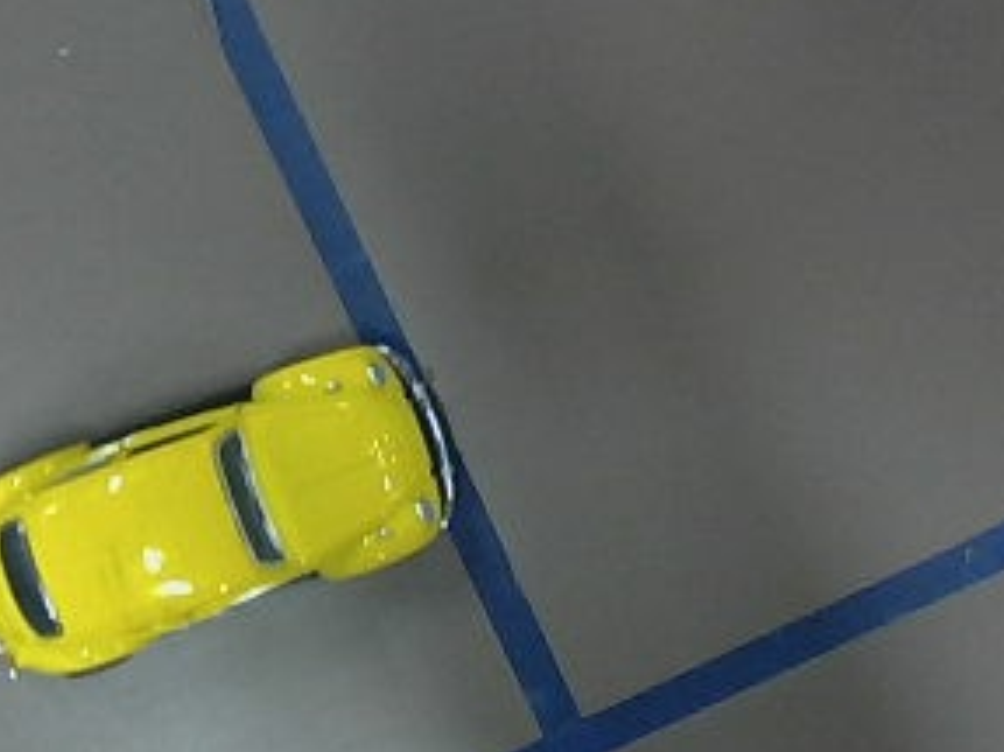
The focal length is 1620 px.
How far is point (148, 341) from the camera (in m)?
0.350
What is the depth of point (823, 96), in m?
0.345
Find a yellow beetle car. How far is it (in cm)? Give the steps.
Position in the image: (106, 547)
Endpoints: (166, 423), (232, 607)
Size in pixels = sqrt((232 - 166)**2 + (607 - 423)**2) = 195 px
True size ~ 4.2 cm
Depth = focal length * true size / size in pixels = 1620 * 4.2 / 195 = 34.9 cm
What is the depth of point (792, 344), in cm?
35.1
